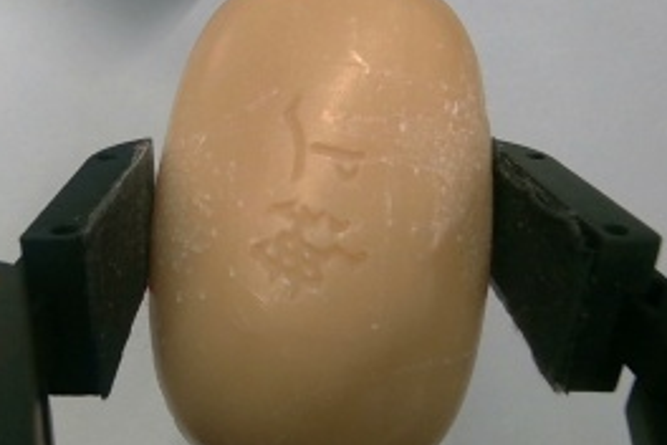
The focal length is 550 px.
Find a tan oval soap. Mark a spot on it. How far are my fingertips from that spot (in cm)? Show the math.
Where the fingertips would meet: pixel (304, 168), depth ≈ 10.8 cm
Tan oval soap: pixel (322, 211), depth ≈ 7.7 cm
Forward = object depth − fingertip depth = 7.7 − 10.8 = -3.1 cm
Right of the fingertips ≈ 0.1 cm
Down from the fingertips ≈ 0.7 cm
Distance = √(forward² + right² + down²) = √((-3.1)² + 0.1² + 0.7²) = 3.2 cm
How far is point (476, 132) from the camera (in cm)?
8.8
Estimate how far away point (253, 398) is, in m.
0.079
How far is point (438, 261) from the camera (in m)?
0.081
